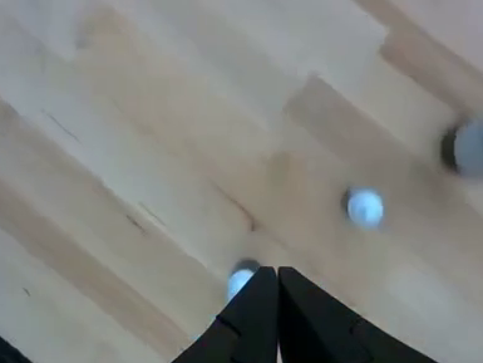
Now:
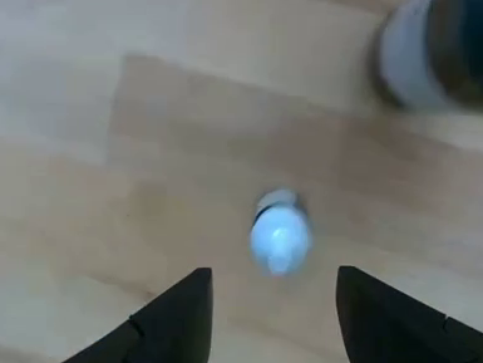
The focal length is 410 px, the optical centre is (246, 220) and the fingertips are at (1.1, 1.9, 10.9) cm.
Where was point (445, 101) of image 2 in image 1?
out of view
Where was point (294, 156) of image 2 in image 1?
[382, 173]
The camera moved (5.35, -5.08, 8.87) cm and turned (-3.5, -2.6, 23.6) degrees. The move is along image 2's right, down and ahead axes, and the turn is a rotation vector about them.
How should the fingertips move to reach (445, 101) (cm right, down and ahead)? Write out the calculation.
Match in image 1: out of view, so can't triangulate
Depth by eye ≈ 9.2 cm
Right of the camera = (x − centre x) × depth ÷ focal length = (445 − 246) × 9.2 ÷ 410 = 4.5 cm
Down from the camera = (y − centre y) × depth ÷ focal length = (101 − 220) × 9.2 ÷ 410 = -2.7 cm
Offset = (right, down, depth) − fingertips = (4.5, -2.7, 9.2) − (1.1, 1.9, 10.9) = (3.4, -4.6, -1.7) cm
Would closing now pinch that exact spot? no
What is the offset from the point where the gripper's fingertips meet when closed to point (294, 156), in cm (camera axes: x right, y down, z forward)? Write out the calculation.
Match in image 1: (382, 173)
Lens distortion: small
With the camera's turn undone = (382, 173) rotated by (3.5, 2.6, -23.6) degrees = (368, 91)
Shift in x = 368 − 294 = 74 px
Pixels from centre = 368 − 246 = 122 px
Depth = (focal length × move right − pixels from centre × move ahead) ÷ shift = (410 × 5.35 − 122 × 8.87) ÷ 74 = (2193.5 − 1082.14) ÷ 74 = 1111.36 ÷ 74 = 15.0 cm
Right of the camera = (x − centre x) × depth ÷ focal length = (294 − 246) × 15.0 ÷ 410 = 1.8 cm
Down from the camera = (y − centre y) × depth ÷ focal length = (156 − 220) × 15.0 ÷ 410 = -2.3 cm
Offset = (right, down, depth) − fingertips = (1.8, -2.3, 15.0) − (1.1, 1.9, 10.9) = (0.7, -4.2, 4.1) cm
Would closing now pinch that exact spot? no
